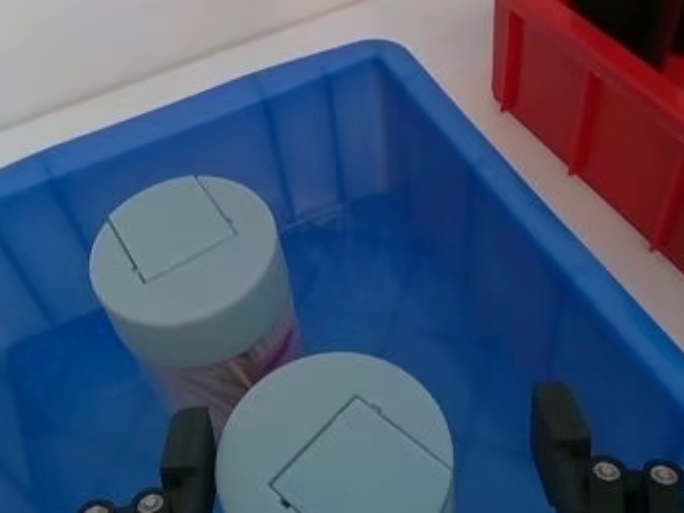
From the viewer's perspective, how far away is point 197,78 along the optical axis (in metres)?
0.374

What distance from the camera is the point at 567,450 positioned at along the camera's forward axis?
16.8cm

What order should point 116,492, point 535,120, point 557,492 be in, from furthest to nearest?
point 535,120 → point 116,492 → point 557,492

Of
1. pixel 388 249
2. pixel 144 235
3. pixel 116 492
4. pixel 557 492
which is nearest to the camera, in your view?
pixel 557 492

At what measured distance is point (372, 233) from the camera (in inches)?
11.76

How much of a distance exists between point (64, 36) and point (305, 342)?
0.600 ft

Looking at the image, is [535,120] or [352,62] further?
[535,120]

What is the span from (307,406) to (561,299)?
8.0 centimetres

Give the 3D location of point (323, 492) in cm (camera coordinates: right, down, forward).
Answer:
(-0.4, 4.5, 15.6)

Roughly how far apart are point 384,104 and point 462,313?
0.255ft

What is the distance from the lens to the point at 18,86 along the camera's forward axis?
35.0 centimetres

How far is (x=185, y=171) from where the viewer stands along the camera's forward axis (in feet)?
0.852

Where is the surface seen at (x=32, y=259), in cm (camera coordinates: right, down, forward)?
(-10.0, 0.1, 25.4)

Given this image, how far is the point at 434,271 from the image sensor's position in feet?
0.936

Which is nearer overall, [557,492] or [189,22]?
[557,492]

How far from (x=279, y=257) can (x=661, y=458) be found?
0.342 ft

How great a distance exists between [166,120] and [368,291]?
0.094 metres

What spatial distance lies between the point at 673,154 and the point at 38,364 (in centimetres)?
22.5

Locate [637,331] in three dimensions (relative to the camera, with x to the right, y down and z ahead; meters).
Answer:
(0.069, 0.017, 0.187)

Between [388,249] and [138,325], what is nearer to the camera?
[138,325]

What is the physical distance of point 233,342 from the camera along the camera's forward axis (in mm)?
192

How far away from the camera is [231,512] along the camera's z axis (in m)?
0.162

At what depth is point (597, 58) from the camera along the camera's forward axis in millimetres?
259
